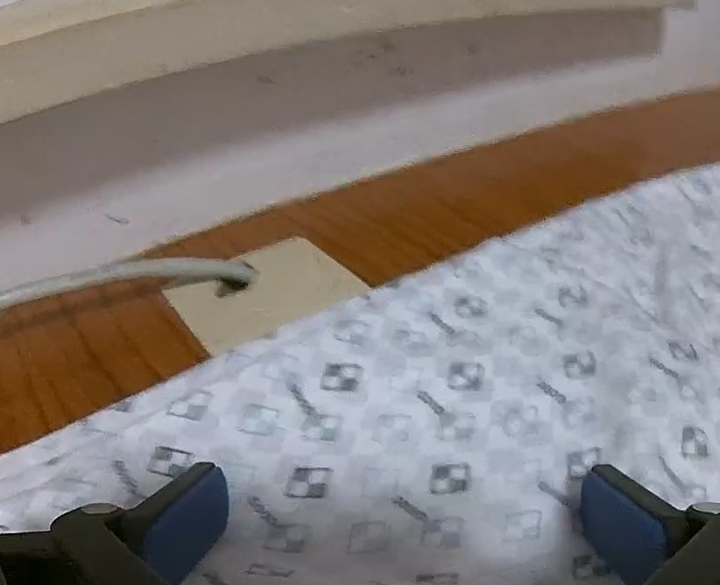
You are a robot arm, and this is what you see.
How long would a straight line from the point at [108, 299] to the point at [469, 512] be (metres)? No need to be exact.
0.17
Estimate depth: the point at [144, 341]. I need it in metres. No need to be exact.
0.22
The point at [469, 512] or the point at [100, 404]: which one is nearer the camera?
point at [469, 512]
